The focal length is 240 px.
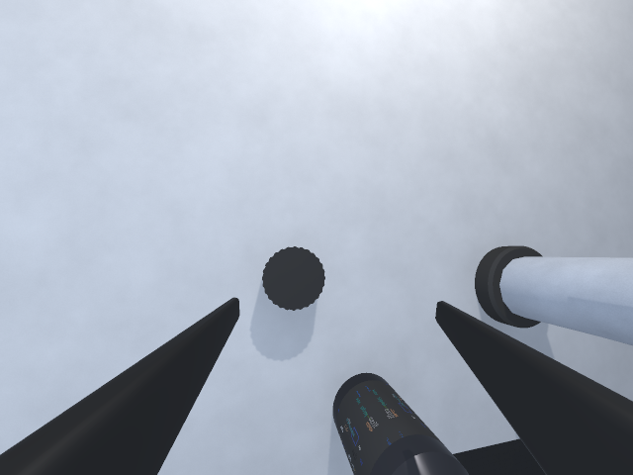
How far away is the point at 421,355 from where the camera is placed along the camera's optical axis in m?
0.253

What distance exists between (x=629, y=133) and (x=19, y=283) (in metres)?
0.724

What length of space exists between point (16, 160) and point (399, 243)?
356 millimetres

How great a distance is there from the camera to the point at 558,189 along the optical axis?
0.304 m

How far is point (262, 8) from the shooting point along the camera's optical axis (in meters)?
0.252

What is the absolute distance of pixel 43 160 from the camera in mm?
205

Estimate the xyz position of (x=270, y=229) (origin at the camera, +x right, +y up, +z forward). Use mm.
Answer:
(-46, 8, 235)

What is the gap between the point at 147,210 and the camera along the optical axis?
21.6 centimetres

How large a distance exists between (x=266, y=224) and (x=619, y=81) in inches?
21.14

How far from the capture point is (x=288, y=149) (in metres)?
0.245

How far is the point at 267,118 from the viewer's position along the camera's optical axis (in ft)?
0.798

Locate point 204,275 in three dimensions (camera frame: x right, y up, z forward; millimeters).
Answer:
(-104, -35, 221)

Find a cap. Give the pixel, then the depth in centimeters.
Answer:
(293, 278), 21.1 centimeters

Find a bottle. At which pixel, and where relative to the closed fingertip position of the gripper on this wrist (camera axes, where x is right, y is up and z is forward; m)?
[387,432], offset (0.037, -0.095, 0.035)

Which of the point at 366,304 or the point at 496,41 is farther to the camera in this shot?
the point at 496,41

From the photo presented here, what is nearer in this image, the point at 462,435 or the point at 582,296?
the point at 582,296

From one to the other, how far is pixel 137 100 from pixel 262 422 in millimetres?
321

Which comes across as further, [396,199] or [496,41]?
[496,41]

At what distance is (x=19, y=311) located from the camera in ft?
0.635
